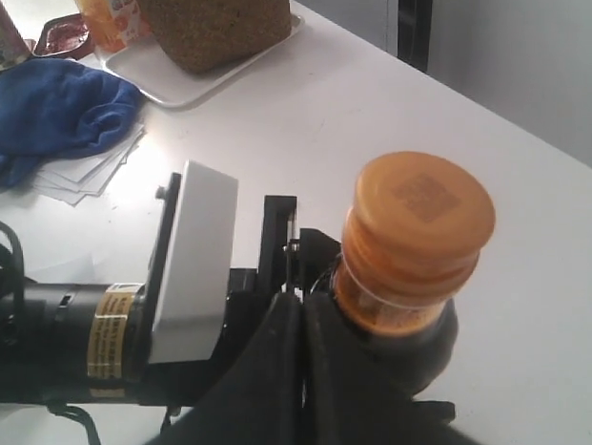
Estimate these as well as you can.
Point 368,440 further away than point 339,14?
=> No
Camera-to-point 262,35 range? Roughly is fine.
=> 61 centimeters
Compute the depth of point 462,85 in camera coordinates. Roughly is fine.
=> 117 centimeters
